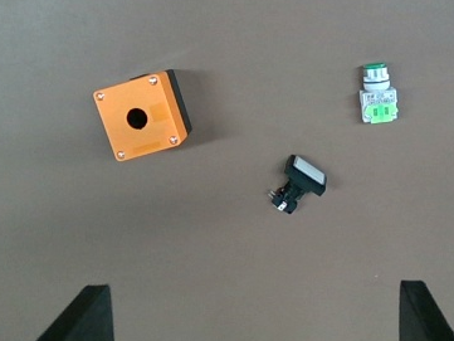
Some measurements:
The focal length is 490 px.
Question: Needed: the hand-frame displacement taking the fingertips to the green-capped switch at <376, 93>.
A. 0.104m left; 0.048m down; 0.369m forward B. 0.104m left; 0.048m up; 0.369m forward C. 0.104m right; 0.048m down; 0.369m forward D. 0.104m right; 0.048m up; 0.369m forward
Answer: D

